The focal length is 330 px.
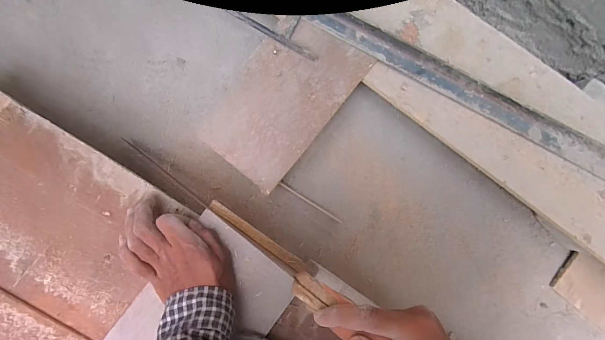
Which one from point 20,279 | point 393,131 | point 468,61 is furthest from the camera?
point 393,131

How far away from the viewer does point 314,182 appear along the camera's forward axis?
568mm

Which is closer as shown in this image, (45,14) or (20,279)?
(20,279)

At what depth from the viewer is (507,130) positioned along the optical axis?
501 mm

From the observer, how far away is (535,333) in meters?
0.601

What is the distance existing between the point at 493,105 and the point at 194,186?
48.2cm

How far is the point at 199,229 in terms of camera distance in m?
0.397

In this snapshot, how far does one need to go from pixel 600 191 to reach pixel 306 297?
19.13 inches

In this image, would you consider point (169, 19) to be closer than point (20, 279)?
No

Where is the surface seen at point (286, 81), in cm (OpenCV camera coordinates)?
(-2.4, -13.3, 49.9)

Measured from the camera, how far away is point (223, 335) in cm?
34.4

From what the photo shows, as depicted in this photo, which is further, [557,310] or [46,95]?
[557,310]

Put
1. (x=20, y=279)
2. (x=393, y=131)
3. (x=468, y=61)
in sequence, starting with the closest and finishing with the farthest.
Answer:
(x=20, y=279) → (x=468, y=61) → (x=393, y=131)

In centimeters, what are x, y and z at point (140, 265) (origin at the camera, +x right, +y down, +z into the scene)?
(-18.5, 11.0, 37.9)

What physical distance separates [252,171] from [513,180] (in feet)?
1.283

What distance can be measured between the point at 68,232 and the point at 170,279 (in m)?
0.149

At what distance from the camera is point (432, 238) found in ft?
1.914

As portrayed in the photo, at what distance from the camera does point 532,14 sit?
0.539m

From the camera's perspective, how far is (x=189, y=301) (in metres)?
0.357

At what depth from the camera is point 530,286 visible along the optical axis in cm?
60.5

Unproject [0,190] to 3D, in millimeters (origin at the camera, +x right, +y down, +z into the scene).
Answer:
(-366, 25, 401)

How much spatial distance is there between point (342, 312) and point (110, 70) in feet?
1.697

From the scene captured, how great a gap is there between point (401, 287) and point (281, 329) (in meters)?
0.244
